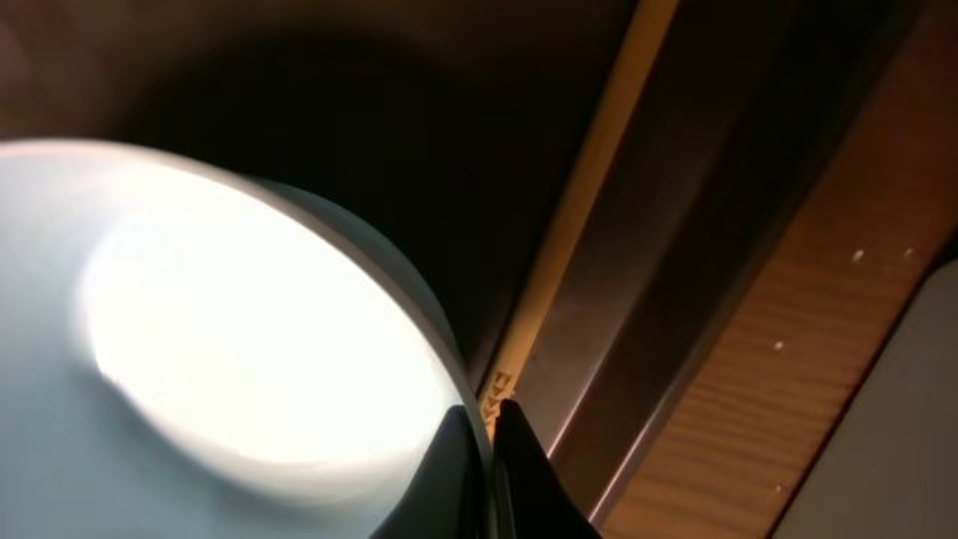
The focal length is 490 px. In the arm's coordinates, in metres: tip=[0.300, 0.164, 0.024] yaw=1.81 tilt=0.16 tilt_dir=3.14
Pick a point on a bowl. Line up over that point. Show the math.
Bowl: pixel (226, 330)
Where the gripper would land: (469, 360)
Offset right in the image ≈ -0.062 m
Offset up in the image ≈ 0.010 m
Image right, in the arm's axes = (cos(yaw), sin(yaw)) = (cos(1.81), sin(1.81)) = (-0.237, 0.972)
Image up, in the arm's axes = (-sin(yaw), cos(yaw)) = (-0.972, -0.237)
Move = offset right × image right + offset up × image up = -0.062 × (-0.237, 0.972) + 0.010 × (-0.972, -0.237) = (0.005, -0.063) m
Target = tip + move = (0.300, 0.164) + (0.005, -0.063) = (0.305, 0.101) m
Distance to move = √(0.005² + (-0.063)²) = 0.063 m
Lined up before moving (within 0.02 m)? 0.063 ≥ 0.02, so no
